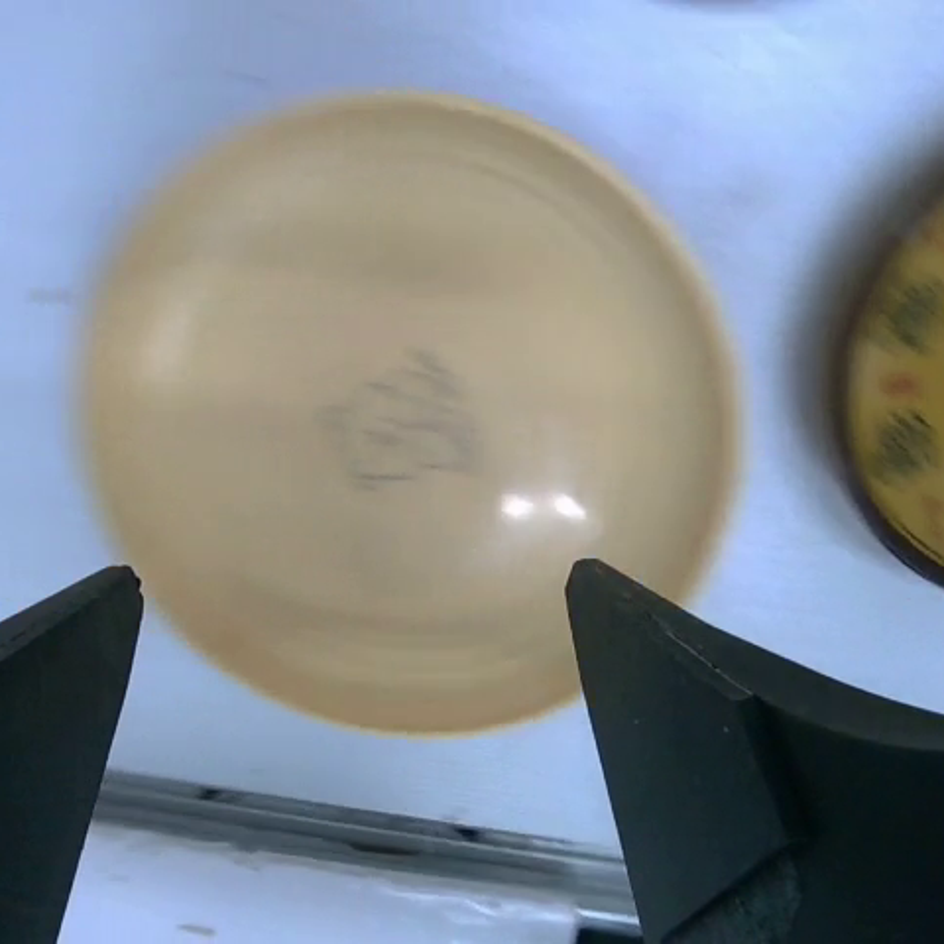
Which way is the yellow plate seen at [406, 404] from the gripper, left or right? Tell me briefly. Hmm, right.
For the next grasp on the brown-gold patterned plate seen at [937, 394], shift left or shift right? Answer in a sentence. I'd say right.
What is the remaining forward travel for the fingers to reach the yellow plate seen at [406, 404]? Tell me briefly. 102 millimetres ahead.
Ignoring left-right and up-down, how far ahead of the fingers along the gripper's pointing direction is the brown-gold patterned plate seen at [937, 394]? Tell me briefly. Around 83 millimetres forward.
